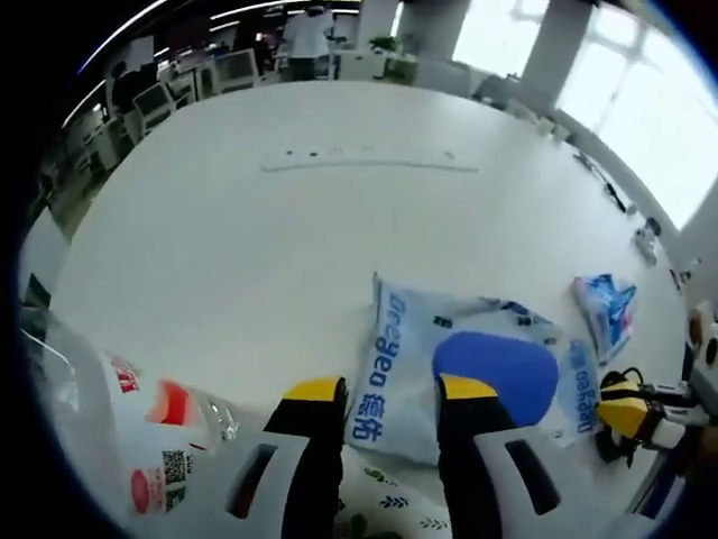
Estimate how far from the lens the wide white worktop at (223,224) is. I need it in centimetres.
18.7 centimetres
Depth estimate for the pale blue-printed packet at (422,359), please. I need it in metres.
0.140 metres
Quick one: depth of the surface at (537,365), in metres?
0.148 metres
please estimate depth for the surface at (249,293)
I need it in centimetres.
15.6 centimetres
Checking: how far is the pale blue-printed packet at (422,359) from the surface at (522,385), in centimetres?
8.1 centimetres
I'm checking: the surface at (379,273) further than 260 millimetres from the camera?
no
